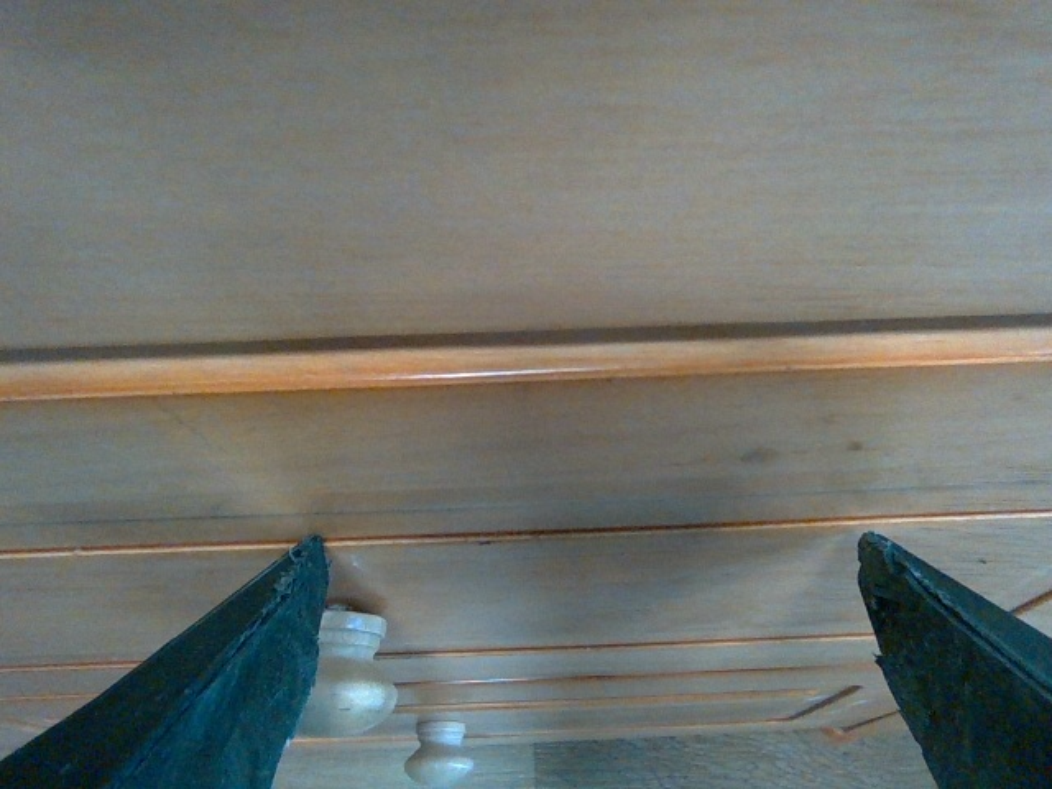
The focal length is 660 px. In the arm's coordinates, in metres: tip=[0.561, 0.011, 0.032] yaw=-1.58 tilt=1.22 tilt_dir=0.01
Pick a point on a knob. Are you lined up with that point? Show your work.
Knob: pixel (342, 671)
Where the gripper would land if it went straight down: (578, 549)
Offset right in the picture ~ -0.041 m
Offset up in the picture ~ -0.010 m
Picture right, in the arm's axes = (cos(yaw), sin(yaw)) = (cos(-1.58), sin(-1.58)) = (-0.009, -1.000)
Picture up, in the arm's axes = (-sin(yaw), cos(yaw)) = (1.000, -0.009)
Move = offset right * picture right + offset up * picture up = -0.041 * (-0.009, -1.000) + (-0.010) * (1.000, -0.009) = (-0.010, 0.041) m
Target = tip + move = (0.561, 0.011) + (-0.010, 0.041) = (0.551, 0.052) m
Length of the move = sqrt((-0.010)**2 + 0.041**2) = 0.042 m
Lined up (within 0.02 m)? 0.042 >= 0.02, so no
